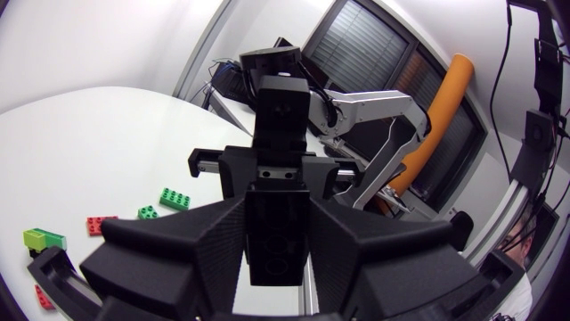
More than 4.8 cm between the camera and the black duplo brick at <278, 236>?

yes

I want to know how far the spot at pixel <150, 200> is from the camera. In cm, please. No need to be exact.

Roughly 35 cm from the viewpoint.

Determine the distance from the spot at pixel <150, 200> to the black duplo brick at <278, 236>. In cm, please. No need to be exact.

Around 36 cm.

